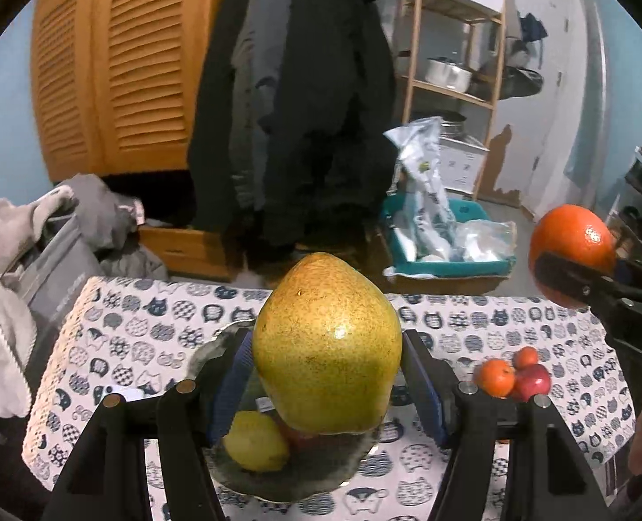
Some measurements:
What's the distance to the cat-print tablecloth located at (140, 326) from the camera position?
(1) 114.5 cm (2) 36.1 cm (3) 64.3 cm
2
Tell me how far it is between the wooden shelf located at (451, 93) and the large yellow-green pear located at (327, 344).
(1) 83.2 cm (2) 152.3 cm
1
What's the distance to the teal bin located at (447, 260) from the camera position?
(1) 61.2 cm (2) 14.6 cm (3) 29.9 cm
1
Depth reading at the small yellow fruit located at (256, 442)?
(1) 15.2 cm (2) 22.6 cm
2
Could you estimate how far the red apple located at (534, 382) is from the camera?
(1) 55.0 cm (2) 27.3 cm
2
